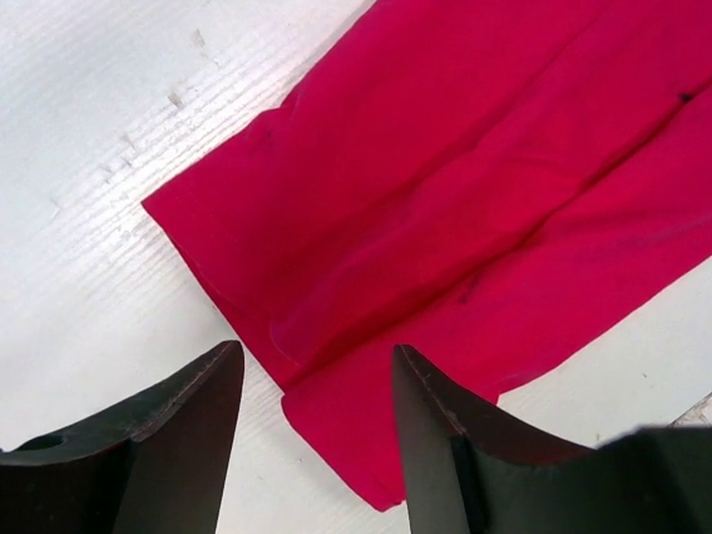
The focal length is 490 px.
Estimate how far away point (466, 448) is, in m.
0.072
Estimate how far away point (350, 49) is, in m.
0.225
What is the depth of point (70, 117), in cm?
22.7
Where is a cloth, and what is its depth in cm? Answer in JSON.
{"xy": [499, 164], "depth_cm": 24.9}
